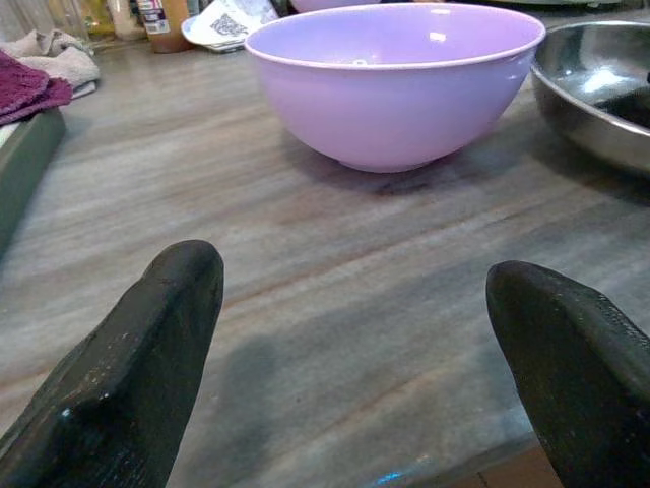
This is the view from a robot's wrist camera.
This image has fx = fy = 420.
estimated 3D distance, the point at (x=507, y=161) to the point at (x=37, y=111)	286 millimetres
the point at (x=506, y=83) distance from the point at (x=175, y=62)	376 millimetres
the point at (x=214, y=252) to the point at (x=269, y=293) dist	55 millimetres
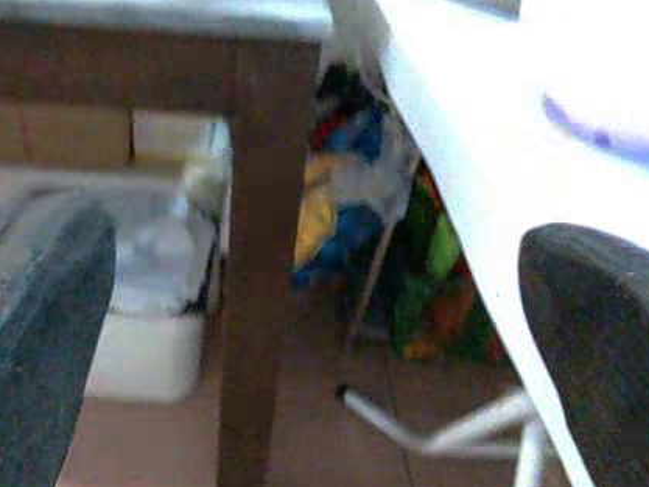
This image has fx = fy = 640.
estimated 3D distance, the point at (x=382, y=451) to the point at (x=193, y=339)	343 millimetres
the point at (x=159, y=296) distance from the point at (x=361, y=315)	399 millimetres
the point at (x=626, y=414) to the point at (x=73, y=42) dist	453 millimetres
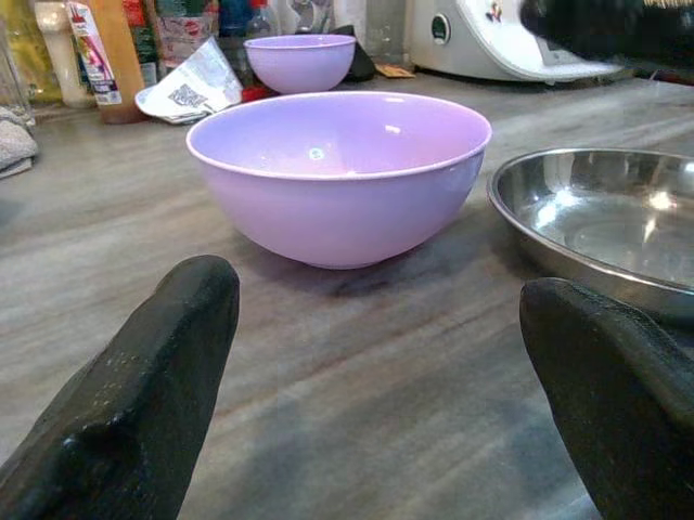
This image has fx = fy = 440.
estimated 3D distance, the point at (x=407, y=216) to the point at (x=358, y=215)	19 millimetres
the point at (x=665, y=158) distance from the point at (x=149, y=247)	285 millimetres
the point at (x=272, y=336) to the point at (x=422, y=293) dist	68 millimetres
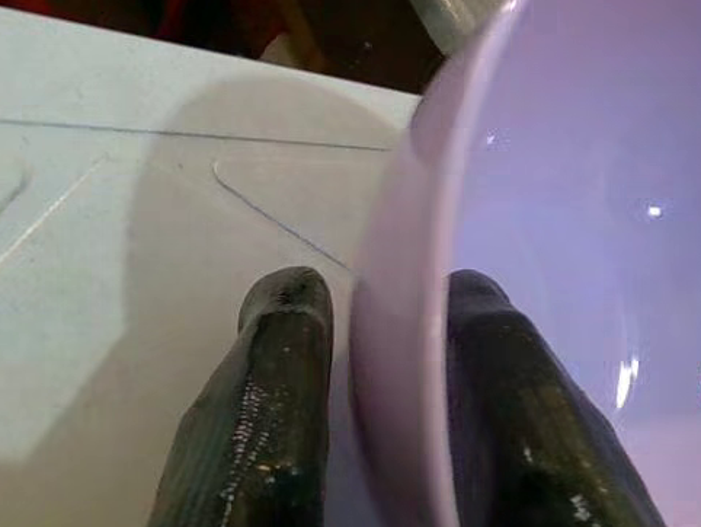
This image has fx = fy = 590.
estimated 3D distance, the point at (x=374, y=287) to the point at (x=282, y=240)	57 millimetres
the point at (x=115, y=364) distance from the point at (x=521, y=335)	62 millimetres
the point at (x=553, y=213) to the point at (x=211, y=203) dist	75 millimetres
